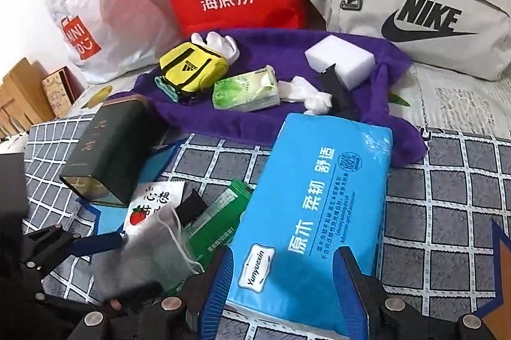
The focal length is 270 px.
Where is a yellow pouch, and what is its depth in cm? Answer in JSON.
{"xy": [191, 68], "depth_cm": 33.6}
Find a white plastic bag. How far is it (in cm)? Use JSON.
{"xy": [116, 32], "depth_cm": 34.7}
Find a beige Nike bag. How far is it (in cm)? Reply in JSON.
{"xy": [450, 16], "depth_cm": 26.3}
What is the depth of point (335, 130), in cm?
19.5
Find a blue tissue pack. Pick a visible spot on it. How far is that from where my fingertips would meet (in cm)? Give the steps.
Where the fingertips would meet: pixel (285, 258), depth ≈ 12.9 cm
Blue tissue pack: pixel (317, 199), depth ≈ 16.4 cm
Forward = object depth − fingertip depth = 16.4 − 12.9 = 3.5 cm
Right of the fingertips ≈ 2.0 cm
Down from the fingertips ≈ -2.7 cm
Total distance = √(forward² + right² + down²) = √(3.5² + 2.0² + (-2.7)²) = 4.9 cm
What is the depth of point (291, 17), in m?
0.370
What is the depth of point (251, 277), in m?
0.145
